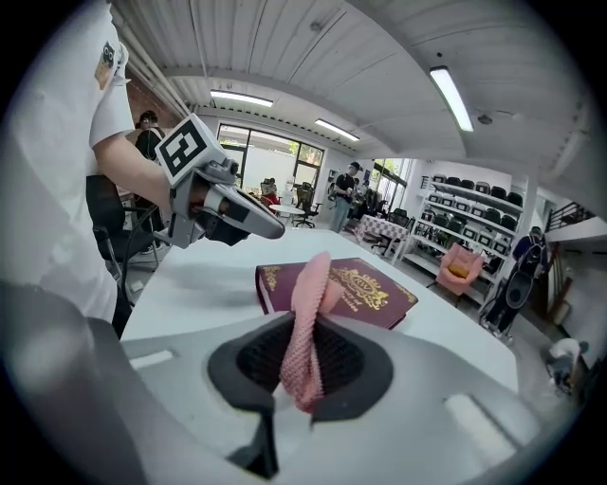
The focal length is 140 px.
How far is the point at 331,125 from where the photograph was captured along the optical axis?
8.687ft

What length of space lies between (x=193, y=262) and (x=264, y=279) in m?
0.201

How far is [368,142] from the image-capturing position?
146.99 inches

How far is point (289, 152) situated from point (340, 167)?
187.7 cm

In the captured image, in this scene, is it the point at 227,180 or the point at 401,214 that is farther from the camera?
the point at 401,214

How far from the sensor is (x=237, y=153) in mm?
3762

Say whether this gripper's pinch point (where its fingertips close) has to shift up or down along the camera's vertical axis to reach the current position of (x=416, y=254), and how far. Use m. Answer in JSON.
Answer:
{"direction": "down", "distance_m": 0.309}

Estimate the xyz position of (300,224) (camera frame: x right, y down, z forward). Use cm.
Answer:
(-12.1, -45.0, 413.3)

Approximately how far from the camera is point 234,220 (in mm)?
161

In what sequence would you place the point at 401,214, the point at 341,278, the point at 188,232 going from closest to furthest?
the point at 188,232, the point at 341,278, the point at 401,214

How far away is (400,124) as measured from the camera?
2.202 meters

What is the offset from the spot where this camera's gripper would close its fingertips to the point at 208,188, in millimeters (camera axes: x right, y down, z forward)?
(-107, -114, 39)

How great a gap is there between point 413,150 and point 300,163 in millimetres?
3539

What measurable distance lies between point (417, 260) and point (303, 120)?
4.612 meters

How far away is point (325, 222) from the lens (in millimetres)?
5247

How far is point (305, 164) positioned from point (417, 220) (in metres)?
3.862

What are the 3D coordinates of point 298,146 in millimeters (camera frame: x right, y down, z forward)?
(-203, -3169, 4303)

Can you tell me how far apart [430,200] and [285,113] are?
404.7 centimetres

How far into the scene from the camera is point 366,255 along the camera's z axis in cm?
50.1

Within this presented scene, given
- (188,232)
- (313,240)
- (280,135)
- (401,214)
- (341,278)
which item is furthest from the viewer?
(280,135)

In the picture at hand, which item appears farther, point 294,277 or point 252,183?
point 252,183

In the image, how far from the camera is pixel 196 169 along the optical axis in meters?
0.126

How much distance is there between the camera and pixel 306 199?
3.605 metres

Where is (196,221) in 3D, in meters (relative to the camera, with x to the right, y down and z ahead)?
(-0.139, -0.025, 0.158)

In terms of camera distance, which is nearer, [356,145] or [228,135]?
[228,135]

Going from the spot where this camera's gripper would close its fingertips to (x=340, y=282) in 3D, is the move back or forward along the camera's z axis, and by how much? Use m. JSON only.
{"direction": "forward", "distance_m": 0.107}

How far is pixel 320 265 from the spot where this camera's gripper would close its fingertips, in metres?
0.039
